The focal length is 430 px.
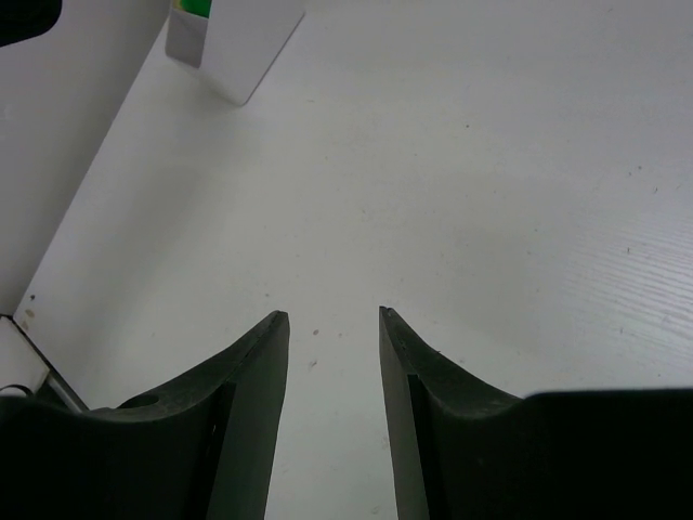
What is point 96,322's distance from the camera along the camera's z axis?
0.539 m

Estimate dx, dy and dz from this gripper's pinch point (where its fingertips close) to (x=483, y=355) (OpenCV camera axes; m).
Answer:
(0.099, 0.045, 0.147)

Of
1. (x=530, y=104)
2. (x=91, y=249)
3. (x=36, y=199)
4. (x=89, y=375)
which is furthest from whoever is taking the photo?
(x=36, y=199)

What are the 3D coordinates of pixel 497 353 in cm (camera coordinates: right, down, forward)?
(10.2, 6.2, 29.2)

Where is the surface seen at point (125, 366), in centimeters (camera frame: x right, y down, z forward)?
(-25.6, 11.9, 48.7)

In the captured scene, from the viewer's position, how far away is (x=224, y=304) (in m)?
0.435

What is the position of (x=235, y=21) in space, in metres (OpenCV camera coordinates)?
(-0.121, -0.259, 0.454)

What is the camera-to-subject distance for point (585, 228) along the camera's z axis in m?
0.287

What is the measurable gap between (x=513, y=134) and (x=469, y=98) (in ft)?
0.184

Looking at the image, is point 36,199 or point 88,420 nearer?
point 88,420

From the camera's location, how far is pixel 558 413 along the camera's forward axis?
0.106ft

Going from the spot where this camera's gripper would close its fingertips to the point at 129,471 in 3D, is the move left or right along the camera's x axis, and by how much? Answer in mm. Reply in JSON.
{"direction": "left", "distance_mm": 20}

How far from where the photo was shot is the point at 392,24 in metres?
0.433

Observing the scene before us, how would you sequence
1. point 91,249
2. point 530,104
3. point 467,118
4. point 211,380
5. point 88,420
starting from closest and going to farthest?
point 88,420 → point 211,380 → point 530,104 → point 467,118 → point 91,249

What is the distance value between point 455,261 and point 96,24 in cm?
70.8

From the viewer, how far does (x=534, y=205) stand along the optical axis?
0.309 metres

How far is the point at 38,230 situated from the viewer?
2.259 feet

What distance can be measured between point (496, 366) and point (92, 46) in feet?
2.521

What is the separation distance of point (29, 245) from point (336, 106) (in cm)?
57.6

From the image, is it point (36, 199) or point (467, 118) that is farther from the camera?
point (36, 199)

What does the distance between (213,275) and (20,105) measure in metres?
0.455

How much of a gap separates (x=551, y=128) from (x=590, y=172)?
4.7 cm

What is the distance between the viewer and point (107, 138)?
0.673 meters

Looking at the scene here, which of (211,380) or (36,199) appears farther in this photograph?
(36,199)

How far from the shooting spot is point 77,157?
27.78 inches

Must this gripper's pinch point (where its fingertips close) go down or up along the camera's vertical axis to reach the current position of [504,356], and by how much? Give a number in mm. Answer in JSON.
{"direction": "down", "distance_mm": 45}

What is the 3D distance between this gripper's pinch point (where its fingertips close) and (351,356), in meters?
0.206
